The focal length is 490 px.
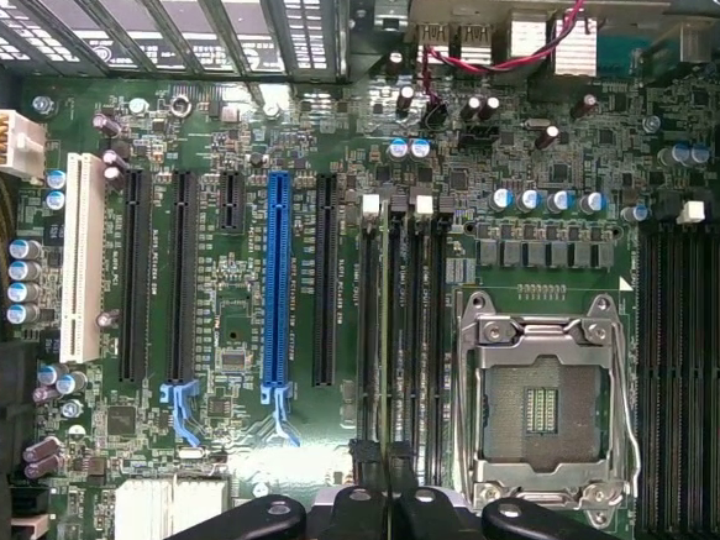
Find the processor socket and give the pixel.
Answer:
(540, 405)

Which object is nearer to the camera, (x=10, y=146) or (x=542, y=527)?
(x=542, y=527)

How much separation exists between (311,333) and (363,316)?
0.078 feet

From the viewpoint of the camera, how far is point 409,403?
0.211 metres

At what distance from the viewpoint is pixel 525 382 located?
0.211 meters

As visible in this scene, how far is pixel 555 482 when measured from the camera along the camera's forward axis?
208 millimetres

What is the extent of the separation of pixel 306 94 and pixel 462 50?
0.227 feet

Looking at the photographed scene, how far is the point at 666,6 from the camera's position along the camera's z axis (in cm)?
18.8

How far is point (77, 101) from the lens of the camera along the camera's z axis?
213 mm

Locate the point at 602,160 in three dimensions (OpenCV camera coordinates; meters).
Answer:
(0.109, -0.050, 0.219)

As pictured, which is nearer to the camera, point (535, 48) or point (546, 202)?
point (535, 48)

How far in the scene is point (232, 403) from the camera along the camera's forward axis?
0.210 m

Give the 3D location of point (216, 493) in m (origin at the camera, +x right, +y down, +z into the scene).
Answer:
(-0.060, 0.094, 0.201)

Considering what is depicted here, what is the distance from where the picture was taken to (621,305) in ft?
0.711

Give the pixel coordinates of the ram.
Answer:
[384, 341]

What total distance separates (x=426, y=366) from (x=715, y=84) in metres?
0.186

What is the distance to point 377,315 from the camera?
21.2cm

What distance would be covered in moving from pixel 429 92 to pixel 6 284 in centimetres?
19.5

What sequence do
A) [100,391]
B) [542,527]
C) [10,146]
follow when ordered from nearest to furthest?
[542,527], [10,146], [100,391]
